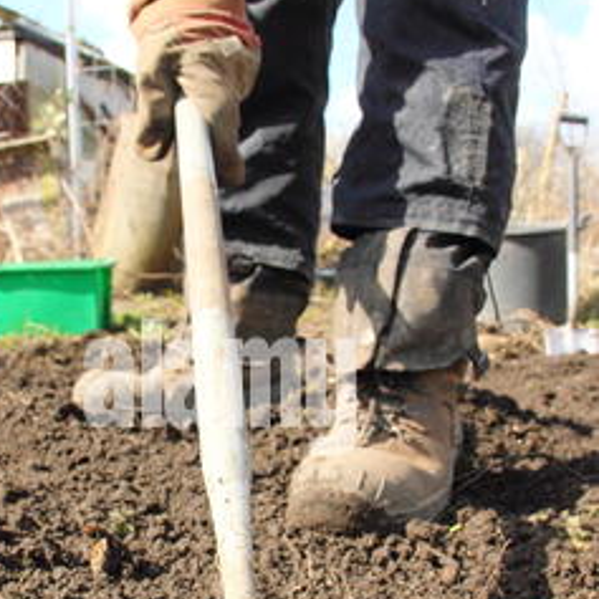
Prompt: Does the black plastic pot near 529,274 appear deeper in the image than the surface at 13,294?
A. Yes B. No
Response: A.

Prompt: Tell me: the wooden rake handle near 216,372 or the surface at 418,92, which is nearer the camera?
A. the wooden rake handle near 216,372 B. the surface at 418,92
Response: A.

Prompt: Does the surface at 221,410 appear deeper in the image than the surface at 398,387?
A. Yes B. No
Response: B.

Prompt: Tell me if the gardening glove near 195,46 is nearer to the camera than 0.6m.
A. No B. Yes
Response: A.

Prompt: Checking: how far is the brown leather work boot near 382,453 from my camera right now?
A. 4.40m B. 1.46m C. 0.84m D. 2.53m
Response: B.

